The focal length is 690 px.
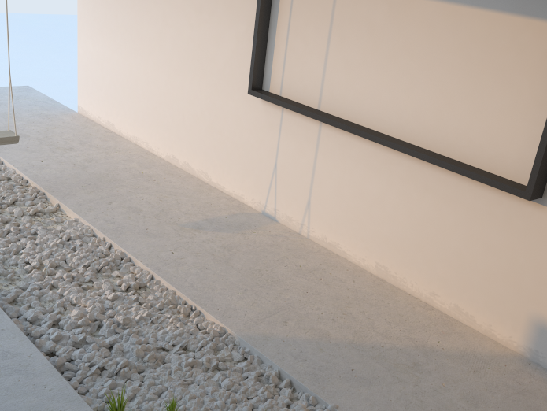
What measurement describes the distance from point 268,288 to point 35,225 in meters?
1.47

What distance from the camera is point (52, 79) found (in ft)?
34.5

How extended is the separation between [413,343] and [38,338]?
1.69 metres

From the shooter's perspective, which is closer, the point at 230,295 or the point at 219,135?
the point at 230,295

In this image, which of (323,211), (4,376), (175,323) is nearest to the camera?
(4,376)

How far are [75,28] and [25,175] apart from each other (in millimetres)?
11389

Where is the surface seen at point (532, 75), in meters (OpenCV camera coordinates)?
(1.11, -0.55, 3.03)

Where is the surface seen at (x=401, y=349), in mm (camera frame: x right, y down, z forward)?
(592, 666, 3185)

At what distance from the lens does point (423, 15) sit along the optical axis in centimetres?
340

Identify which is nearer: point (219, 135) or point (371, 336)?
point (371, 336)

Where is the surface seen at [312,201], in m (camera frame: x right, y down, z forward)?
(0.24, -0.02, 4.20)

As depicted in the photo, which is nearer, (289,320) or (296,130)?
(289,320)

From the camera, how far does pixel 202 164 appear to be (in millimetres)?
5001

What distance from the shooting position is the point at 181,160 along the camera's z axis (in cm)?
520

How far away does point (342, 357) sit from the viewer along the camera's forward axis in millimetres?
3061

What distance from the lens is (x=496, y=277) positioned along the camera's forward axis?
10.9ft

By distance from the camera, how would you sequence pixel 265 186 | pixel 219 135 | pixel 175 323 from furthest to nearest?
pixel 219 135 > pixel 265 186 > pixel 175 323

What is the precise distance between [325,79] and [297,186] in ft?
2.26

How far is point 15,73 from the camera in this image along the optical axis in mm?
10601

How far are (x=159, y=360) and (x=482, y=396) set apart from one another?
4.55 ft

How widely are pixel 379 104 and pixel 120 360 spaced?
1.87 metres

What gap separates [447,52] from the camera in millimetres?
3332

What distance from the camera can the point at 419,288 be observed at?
367 centimetres
